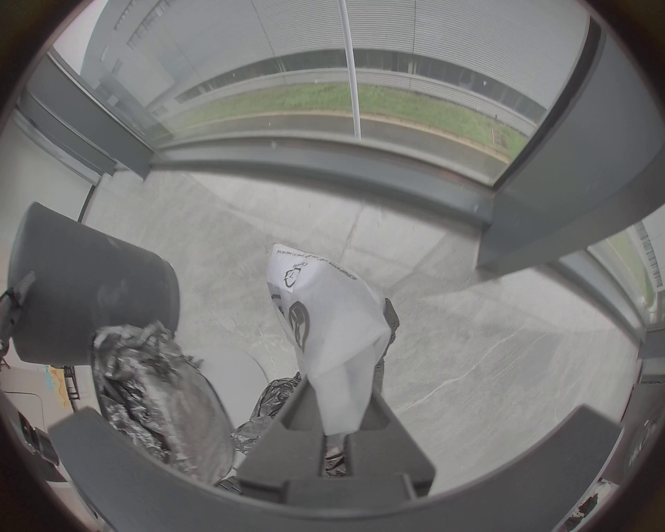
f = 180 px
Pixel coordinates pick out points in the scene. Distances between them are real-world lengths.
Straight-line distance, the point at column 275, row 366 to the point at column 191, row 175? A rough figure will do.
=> I get 71 cm.
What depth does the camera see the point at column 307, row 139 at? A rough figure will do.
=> I'd say 38 cm.
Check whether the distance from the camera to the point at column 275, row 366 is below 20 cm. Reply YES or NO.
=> NO
